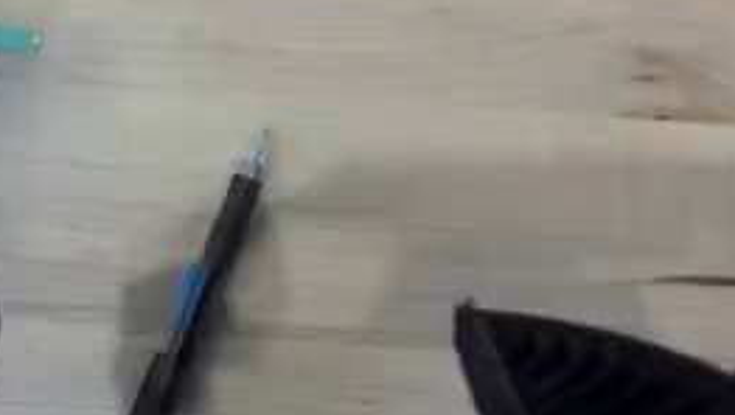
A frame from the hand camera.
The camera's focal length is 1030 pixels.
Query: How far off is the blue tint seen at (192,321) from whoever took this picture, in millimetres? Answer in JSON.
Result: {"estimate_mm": 373}
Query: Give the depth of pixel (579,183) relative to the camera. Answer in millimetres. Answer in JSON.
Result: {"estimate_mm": 397}
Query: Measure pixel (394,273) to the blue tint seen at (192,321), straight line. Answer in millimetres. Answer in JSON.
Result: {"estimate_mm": 77}
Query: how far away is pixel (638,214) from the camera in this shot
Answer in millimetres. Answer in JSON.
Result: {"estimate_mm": 399}
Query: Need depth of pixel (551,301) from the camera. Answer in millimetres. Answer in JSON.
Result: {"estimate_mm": 394}
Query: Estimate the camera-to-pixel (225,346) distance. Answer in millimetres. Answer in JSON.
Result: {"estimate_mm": 381}
